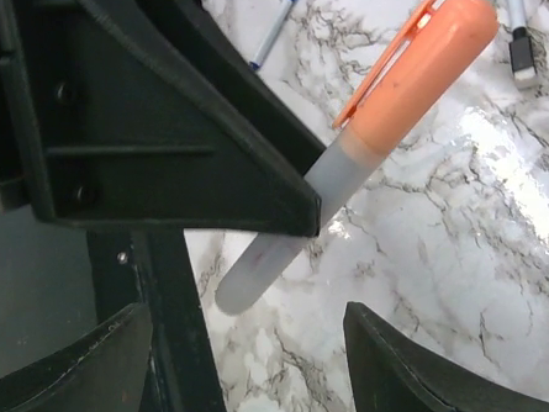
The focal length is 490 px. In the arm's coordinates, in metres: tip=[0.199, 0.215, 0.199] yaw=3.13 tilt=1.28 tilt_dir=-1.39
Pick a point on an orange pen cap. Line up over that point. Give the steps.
Orange pen cap: at (448, 35)
Where the gripper would land: (421, 370)
Gap right in the picture ≈ 0.073 m
Gap up in the picture ≈ 0.048 m
Picture right, in the arm's axes = (cos(yaw), sin(yaw)) = (cos(3.13), sin(3.13)) = (-1.000, 0.012)
Picture up, in the arm's axes = (-sin(yaw), cos(yaw)) = (-0.012, -1.000)
Move = gap right × picture right + gap up × picture up = 0.073 × (-1.000, 0.012) + 0.048 × (-0.012, -1.000) = (-0.074, -0.047) m
Target = tip + move = (0.199, 0.215) + (-0.074, -0.047) = (0.125, 0.168) m
Length of the move = √((-0.074)² + (-0.047)²) = 0.088 m
Already lined up (within 0.02 m)? 0.088 ≥ 0.02, so no
